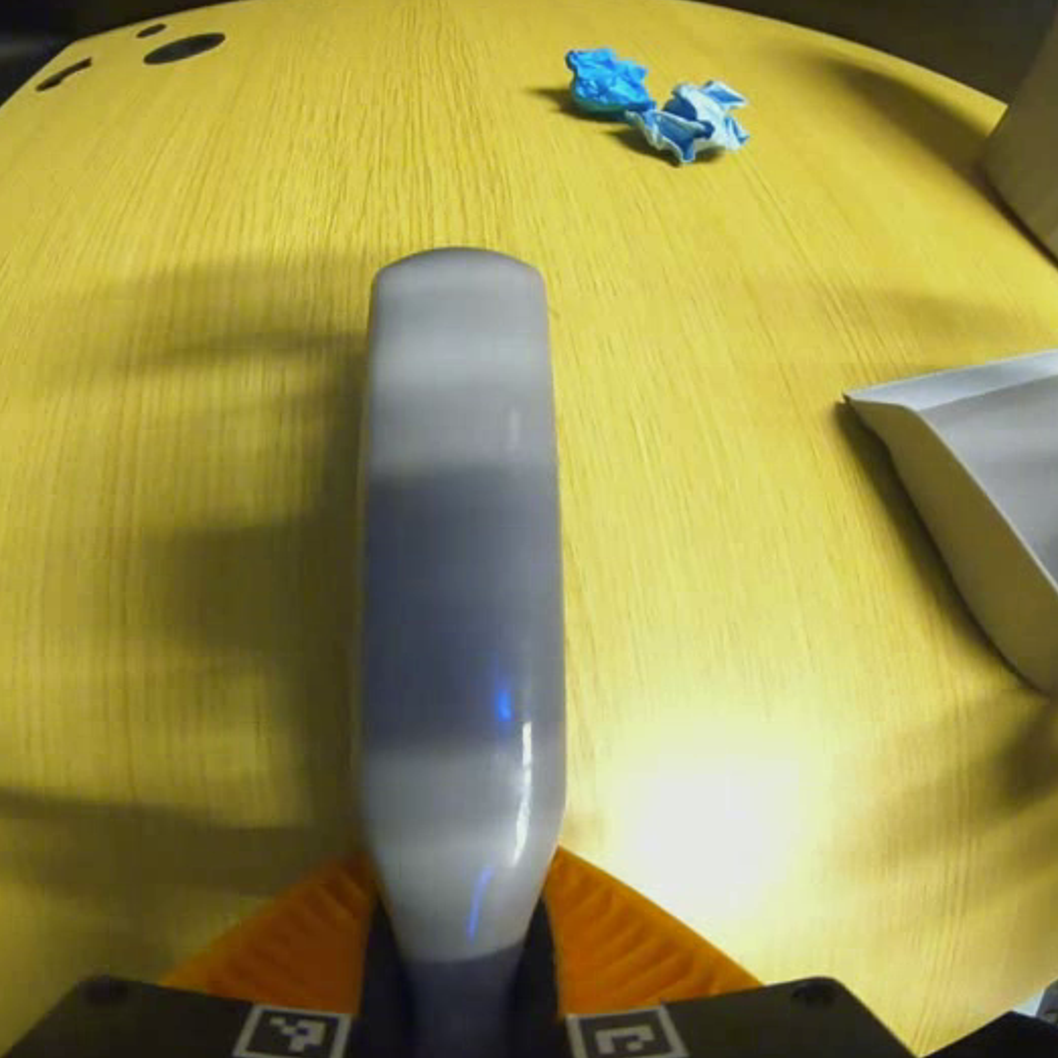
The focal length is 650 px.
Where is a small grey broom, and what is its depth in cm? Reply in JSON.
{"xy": [463, 584], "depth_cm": 10.1}
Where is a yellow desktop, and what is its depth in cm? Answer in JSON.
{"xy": [82, 525], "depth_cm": 15.6}
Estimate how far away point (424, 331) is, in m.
0.113
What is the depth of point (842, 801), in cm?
13.7
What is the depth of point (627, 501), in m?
0.163
